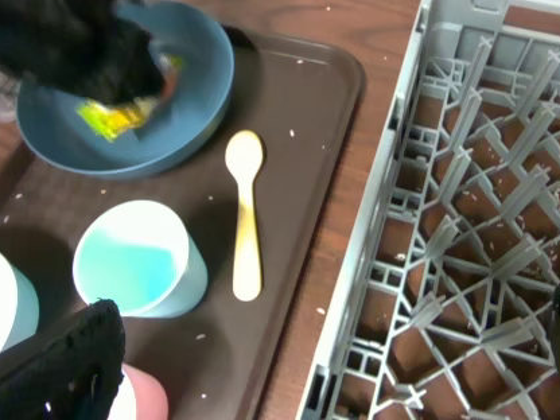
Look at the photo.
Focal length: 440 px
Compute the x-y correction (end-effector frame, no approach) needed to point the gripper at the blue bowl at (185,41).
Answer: Shift 15 cm to the left and 1 cm up.
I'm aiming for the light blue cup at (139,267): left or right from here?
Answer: The light blue cup at (139,267)? left.
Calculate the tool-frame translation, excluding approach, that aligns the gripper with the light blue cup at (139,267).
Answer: The sideways and vertical offset from the gripper's axis to the light blue cup at (139,267) is 14 cm to the left and 13 cm down.
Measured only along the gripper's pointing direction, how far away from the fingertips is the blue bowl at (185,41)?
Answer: 40 cm along the approach axis.
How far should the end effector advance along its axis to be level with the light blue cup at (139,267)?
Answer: 20 cm forward.
